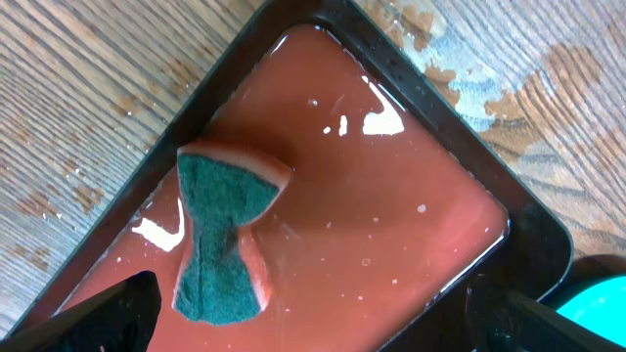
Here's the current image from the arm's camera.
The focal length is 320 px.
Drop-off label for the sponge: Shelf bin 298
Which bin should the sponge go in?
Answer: Shelf bin 298
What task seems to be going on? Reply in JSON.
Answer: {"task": "picking up or soaking a sponge in a tray of liquid"}
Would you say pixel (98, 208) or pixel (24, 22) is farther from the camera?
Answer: pixel (98, 208)
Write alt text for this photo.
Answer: A sponge with a dark green top sits in a black tray of reddish-brown liquid on a wet wooden surface.
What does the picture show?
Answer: It shows a gripper's view of a dark tray holding murky reddish liquid and a two-tone sponge, with splashes on the wood-grain surface around it and part of a turquoise object at the lower right.
